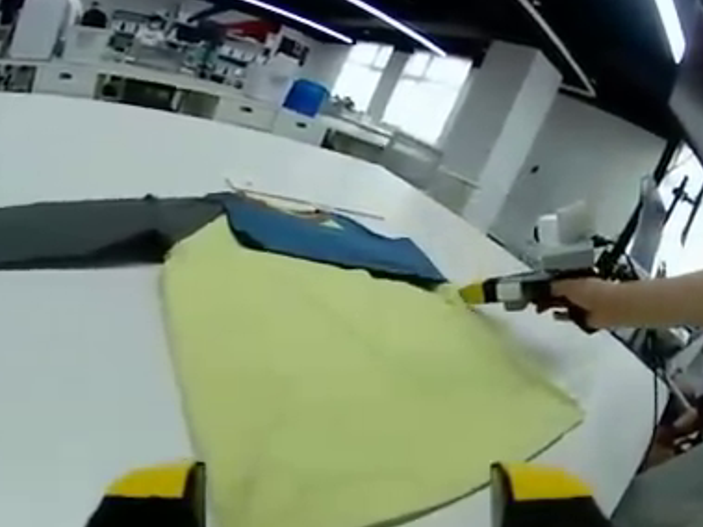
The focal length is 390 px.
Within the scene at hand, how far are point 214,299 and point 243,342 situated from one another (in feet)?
0.159

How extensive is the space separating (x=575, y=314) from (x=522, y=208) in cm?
536.6

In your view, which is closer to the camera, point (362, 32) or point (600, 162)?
point (600, 162)

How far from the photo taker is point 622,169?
419.0 centimetres

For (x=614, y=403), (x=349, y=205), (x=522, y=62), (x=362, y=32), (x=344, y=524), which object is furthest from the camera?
(x=362, y=32)

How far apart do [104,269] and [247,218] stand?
196 mm

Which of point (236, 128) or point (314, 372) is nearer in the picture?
point (314, 372)

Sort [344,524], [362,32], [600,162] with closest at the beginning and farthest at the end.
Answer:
[344,524], [600,162], [362,32]

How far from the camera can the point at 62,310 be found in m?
0.202

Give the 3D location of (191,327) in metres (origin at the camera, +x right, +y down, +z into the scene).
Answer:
(-0.106, 0.041, 0.243)

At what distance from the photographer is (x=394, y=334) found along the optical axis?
342 millimetres

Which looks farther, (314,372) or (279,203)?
(279,203)

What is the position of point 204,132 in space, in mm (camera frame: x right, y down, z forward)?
(-335, -309, 831)

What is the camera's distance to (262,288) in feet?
1.055

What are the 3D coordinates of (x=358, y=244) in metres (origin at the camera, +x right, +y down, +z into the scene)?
(0.010, -0.025, 0.509)

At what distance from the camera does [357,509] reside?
0.169 meters

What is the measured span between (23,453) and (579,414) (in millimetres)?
466

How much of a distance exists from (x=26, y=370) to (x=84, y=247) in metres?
0.139

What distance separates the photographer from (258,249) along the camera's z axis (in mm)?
383

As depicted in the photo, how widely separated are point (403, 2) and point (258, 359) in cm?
588.9

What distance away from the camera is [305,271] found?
382 mm

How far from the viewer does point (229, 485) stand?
6.08 inches

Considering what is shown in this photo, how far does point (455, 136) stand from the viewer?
15.279 feet
